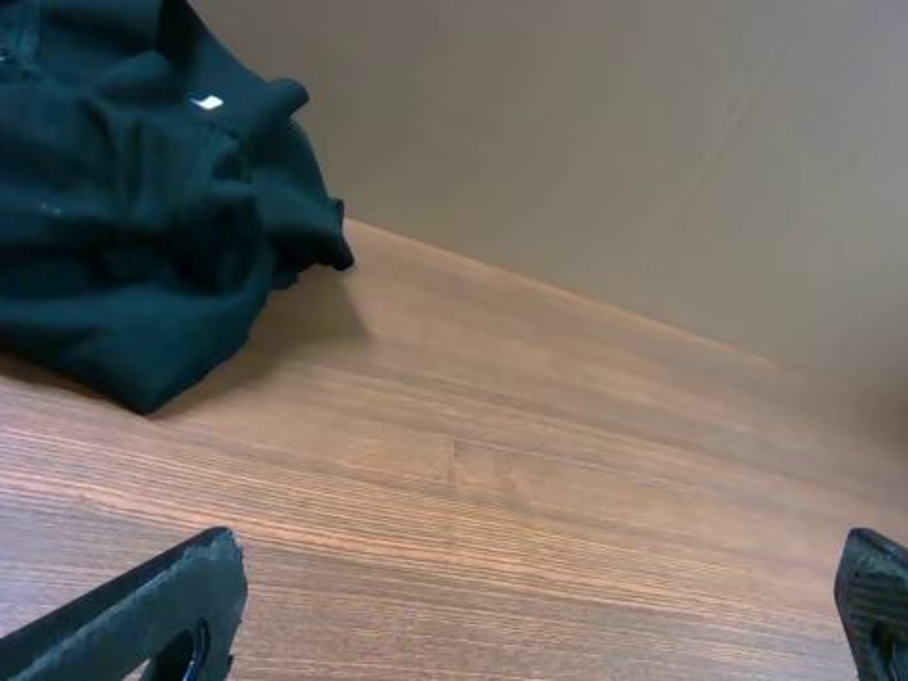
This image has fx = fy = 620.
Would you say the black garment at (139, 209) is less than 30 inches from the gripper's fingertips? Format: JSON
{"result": true}
